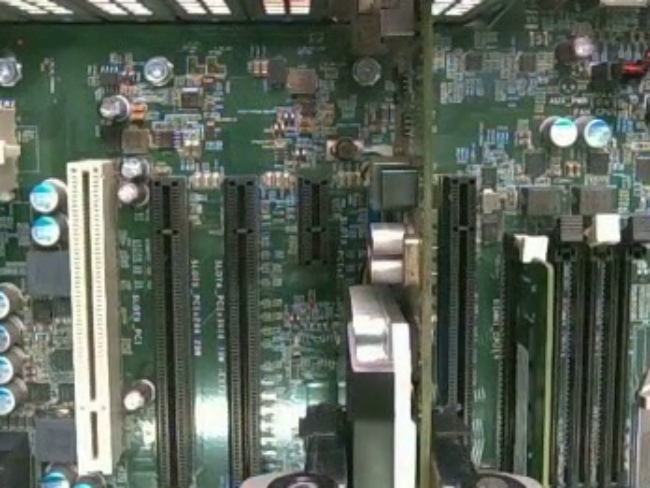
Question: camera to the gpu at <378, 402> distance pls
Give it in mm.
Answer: 134mm.

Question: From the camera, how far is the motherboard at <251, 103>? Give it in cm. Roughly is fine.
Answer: Depth: 21cm.

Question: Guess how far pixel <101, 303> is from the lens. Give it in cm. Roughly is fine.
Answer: 20cm from the camera.

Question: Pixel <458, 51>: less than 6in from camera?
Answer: no

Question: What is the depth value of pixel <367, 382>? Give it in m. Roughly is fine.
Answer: 0.13m or so.

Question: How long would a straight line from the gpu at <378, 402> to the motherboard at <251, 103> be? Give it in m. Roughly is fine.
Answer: Somewhere around 0.10m.

